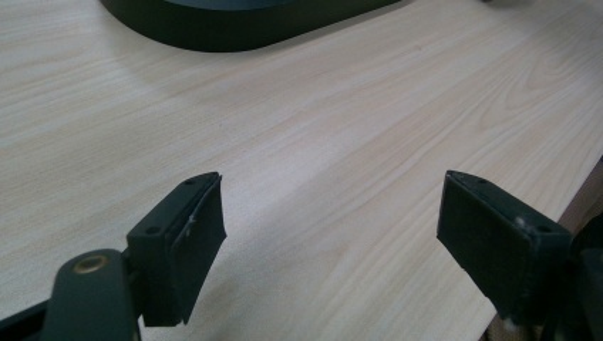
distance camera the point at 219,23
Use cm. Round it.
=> approx. 18 cm
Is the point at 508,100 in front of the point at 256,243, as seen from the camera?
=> no
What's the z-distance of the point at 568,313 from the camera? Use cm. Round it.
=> approx. 6 cm
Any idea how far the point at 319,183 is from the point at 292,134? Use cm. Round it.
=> approx. 3 cm
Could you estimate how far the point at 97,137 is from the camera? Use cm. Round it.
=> approx. 15 cm
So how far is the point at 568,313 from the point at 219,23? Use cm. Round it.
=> approx. 19 cm
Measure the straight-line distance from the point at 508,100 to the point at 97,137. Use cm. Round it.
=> approx. 28 cm
